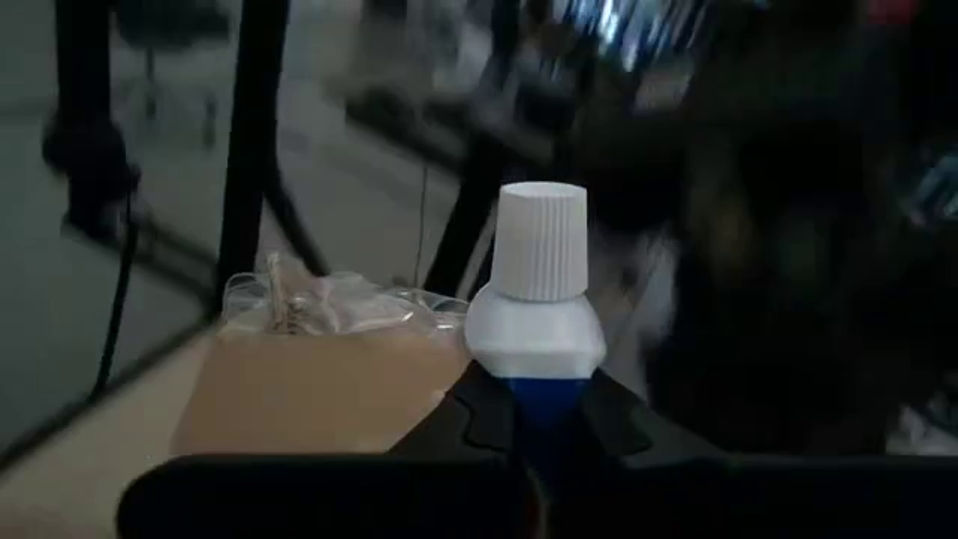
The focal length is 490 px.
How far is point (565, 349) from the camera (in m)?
0.081
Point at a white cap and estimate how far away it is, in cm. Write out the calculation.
Location: (541, 261)
Endpoints: (538, 183), (538, 300)
Size in the image = 300 - 183 = 117 px
True size ≈ 2.1 cm
Distance = focal length × true size / size in the image = 490 × 2.1 / 117 = 8.8 cm
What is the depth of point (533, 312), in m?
0.084
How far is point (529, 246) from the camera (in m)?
0.084
